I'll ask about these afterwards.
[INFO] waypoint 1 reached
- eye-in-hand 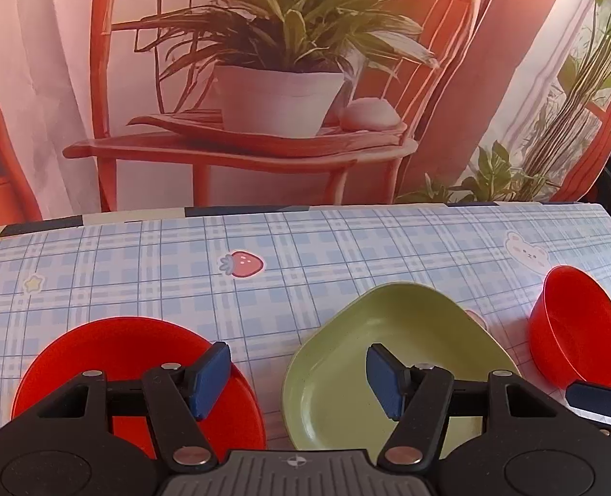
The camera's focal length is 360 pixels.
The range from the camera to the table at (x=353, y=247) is 0.27 m.
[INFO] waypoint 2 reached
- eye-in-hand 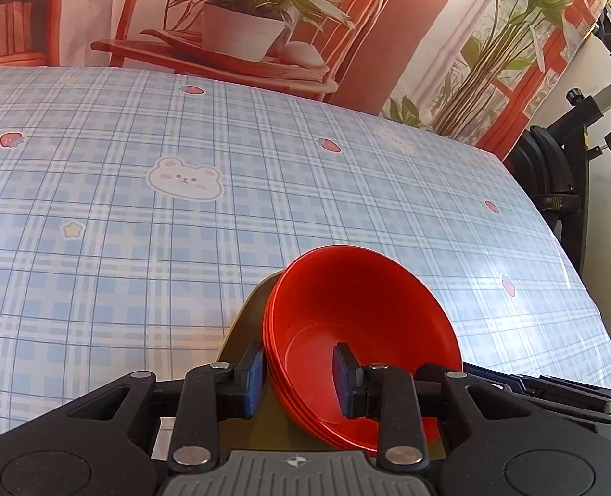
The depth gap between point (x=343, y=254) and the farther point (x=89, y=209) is 0.04 m.
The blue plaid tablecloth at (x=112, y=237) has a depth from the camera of 0.22 m.
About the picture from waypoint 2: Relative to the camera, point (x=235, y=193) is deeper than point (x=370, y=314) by 0.09 m.
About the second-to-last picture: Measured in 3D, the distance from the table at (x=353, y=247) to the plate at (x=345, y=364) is 0.10 m.
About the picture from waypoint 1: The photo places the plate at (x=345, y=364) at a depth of 0.20 m.
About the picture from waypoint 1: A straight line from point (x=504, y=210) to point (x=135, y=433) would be 0.40 m long.
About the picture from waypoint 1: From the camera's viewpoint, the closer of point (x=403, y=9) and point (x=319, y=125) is point (x=403, y=9).
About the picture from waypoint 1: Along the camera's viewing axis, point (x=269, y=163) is 0.41 m out.
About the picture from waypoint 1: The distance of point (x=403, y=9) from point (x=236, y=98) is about 0.19 m.
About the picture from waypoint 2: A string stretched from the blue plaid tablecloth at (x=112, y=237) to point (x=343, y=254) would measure 0.16 m.
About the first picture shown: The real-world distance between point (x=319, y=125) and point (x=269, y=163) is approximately 0.07 m.
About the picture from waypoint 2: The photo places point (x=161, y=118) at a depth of 0.32 m.
